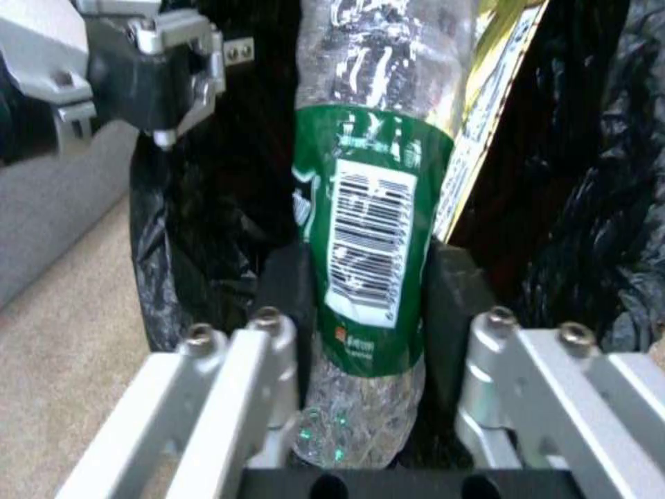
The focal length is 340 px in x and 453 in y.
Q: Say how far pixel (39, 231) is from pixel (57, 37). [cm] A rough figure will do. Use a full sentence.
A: The direct distance between pixel (39, 231) and pixel (57, 37) works out to 42 cm.
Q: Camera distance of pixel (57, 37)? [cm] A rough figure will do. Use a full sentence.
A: Along the camera's viewing axis, pixel (57, 37) is 14 cm out.
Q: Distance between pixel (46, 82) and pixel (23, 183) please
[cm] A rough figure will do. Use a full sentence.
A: The distance of pixel (46, 82) from pixel (23, 183) is about 37 cm.
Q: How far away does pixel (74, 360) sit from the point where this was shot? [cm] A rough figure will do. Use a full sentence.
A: Pixel (74, 360) has a depth from the camera of 46 cm.
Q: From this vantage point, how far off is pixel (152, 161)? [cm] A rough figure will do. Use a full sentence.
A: The depth of pixel (152, 161) is 19 cm.
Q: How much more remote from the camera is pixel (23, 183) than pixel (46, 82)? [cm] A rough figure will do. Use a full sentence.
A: The difference in camera distance, pixel (23, 183) minus pixel (46, 82), is 27 cm.
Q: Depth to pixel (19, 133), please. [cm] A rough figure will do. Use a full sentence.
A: The z-distance from the camera to pixel (19, 133) is 14 cm.
